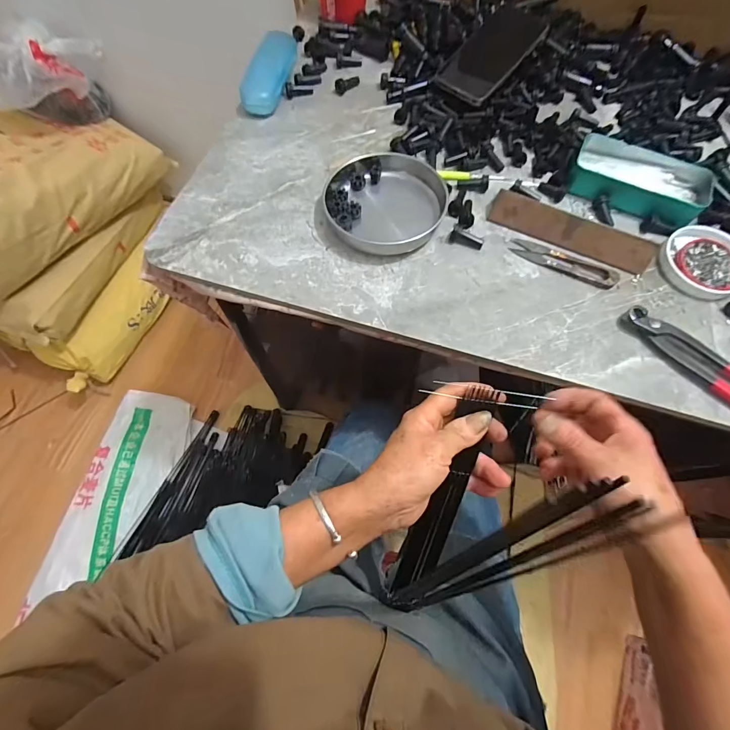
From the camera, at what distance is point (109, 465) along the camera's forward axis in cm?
108.3

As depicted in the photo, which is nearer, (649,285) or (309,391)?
(649,285)

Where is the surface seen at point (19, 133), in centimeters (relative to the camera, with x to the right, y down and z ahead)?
(-84.5, -56.7, 93.9)

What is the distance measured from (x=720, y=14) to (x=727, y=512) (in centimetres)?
118.0

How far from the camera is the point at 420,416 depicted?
1.043 feet

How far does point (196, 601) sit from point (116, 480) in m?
1.028

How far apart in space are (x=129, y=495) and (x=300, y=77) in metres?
1.095

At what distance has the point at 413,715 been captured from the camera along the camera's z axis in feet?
0.764

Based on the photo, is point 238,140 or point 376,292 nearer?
point 376,292

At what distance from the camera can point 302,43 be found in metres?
0.594

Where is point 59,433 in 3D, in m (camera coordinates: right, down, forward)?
(-0.970, 0.218, 1.220)

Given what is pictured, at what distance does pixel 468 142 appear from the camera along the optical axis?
503 millimetres

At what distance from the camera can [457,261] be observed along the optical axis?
0.442 m

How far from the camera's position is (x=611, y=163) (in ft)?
1.617

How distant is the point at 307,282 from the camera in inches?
16.74

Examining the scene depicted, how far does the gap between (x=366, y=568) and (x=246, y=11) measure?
1.116 m

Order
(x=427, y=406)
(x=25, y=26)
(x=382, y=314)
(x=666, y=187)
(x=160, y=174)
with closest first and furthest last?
(x=427, y=406), (x=382, y=314), (x=666, y=187), (x=25, y=26), (x=160, y=174)

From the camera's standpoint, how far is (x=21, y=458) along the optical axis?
116.9 centimetres

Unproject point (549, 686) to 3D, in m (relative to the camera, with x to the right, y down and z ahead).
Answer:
(0.450, 0.783, 0.935)

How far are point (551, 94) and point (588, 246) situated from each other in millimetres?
271

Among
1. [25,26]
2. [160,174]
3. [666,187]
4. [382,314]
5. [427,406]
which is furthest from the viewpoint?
[160,174]

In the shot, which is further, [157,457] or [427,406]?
[157,457]

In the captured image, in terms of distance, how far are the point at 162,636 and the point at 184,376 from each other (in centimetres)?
112.3
